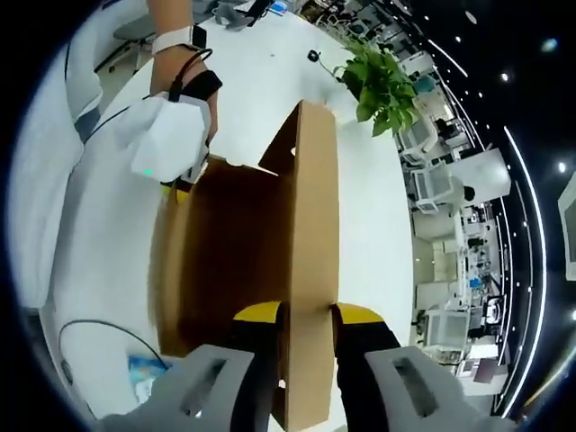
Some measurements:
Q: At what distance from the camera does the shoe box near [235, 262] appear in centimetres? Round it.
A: About 32 centimetres.
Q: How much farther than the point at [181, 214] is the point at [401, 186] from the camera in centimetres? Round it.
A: About 58 centimetres.
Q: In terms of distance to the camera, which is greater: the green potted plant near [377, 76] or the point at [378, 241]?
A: The point at [378, 241].
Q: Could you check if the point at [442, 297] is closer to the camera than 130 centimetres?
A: No.
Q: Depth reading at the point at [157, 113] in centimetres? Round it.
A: About 10 centimetres.
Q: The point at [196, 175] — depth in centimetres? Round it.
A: About 22 centimetres.
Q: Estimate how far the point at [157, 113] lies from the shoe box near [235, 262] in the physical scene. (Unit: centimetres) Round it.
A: About 27 centimetres.
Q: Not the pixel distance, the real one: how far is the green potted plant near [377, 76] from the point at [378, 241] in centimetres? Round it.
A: About 55 centimetres.
